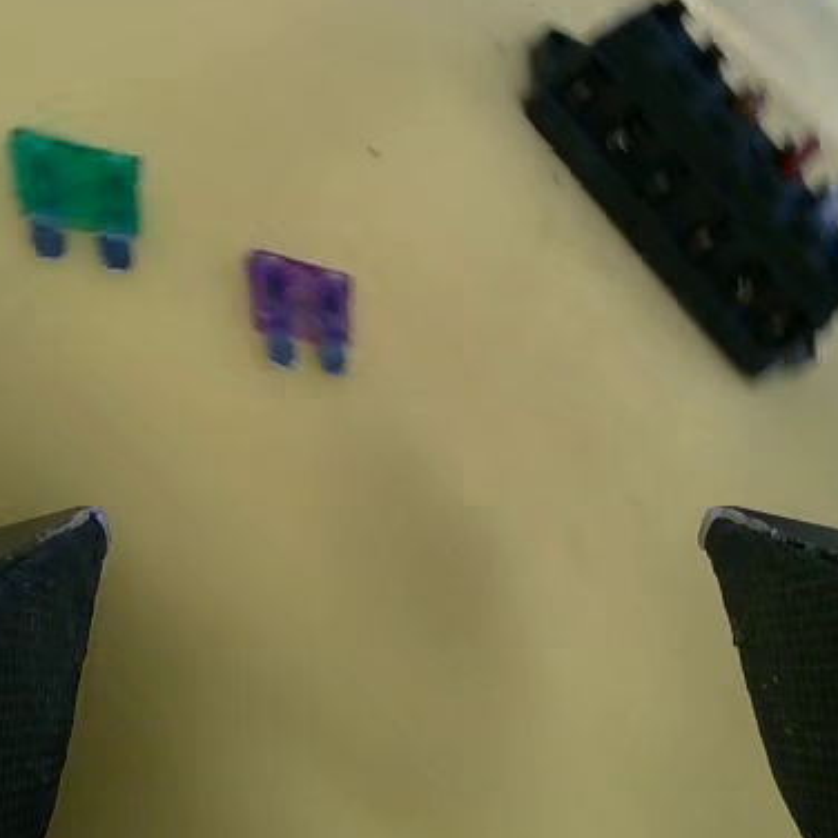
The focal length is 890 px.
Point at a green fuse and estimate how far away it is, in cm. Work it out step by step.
Position in the image: (79, 186)
Edges: (14, 188), (139, 210)
Span in pixels = √((139 - 14)² + (210 - 188)²) = 127 px
Physical span ≈ 1.8 cm
Depth = focal length · physical span / span in pixels = 890 · 1.8 / 127 = 12.6 cm
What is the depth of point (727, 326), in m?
0.22
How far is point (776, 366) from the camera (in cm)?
23.5
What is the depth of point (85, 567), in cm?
9.2
